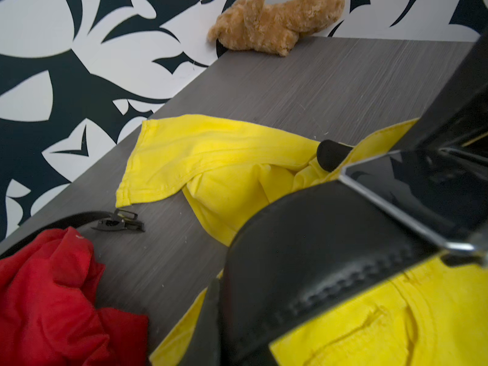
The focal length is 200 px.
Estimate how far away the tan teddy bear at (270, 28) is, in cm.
48.9
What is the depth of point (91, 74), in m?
0.42
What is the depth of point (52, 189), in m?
0.43
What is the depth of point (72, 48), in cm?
38.6
